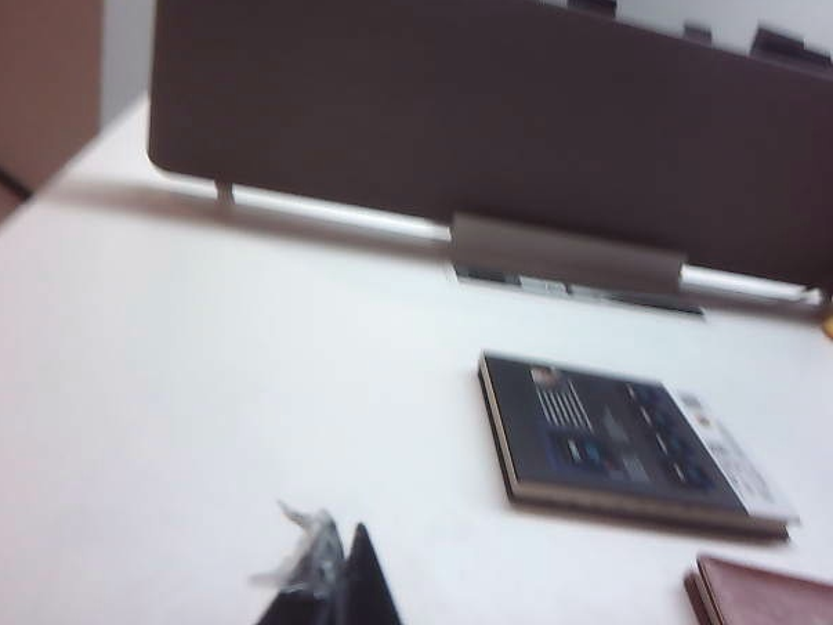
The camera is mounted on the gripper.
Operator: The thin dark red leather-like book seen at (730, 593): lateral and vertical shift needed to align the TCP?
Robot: 22.8 centimeters right and 30.3 centimeters down
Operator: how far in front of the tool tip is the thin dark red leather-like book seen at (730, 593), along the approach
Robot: 21.1 centimeters
